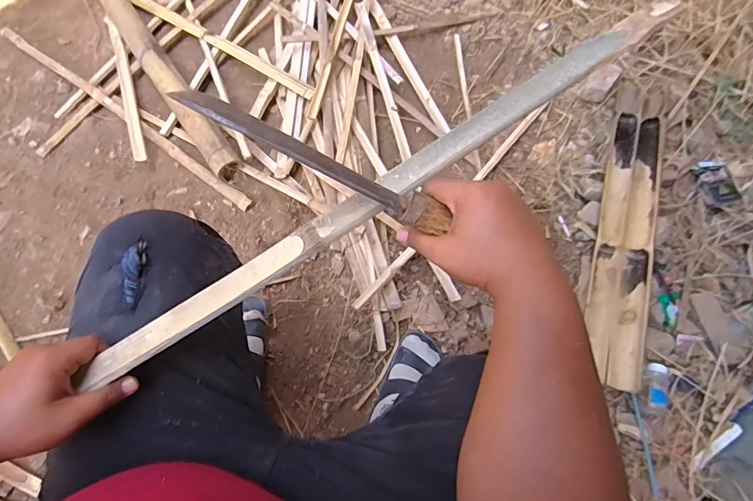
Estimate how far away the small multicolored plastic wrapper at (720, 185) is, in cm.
89.0
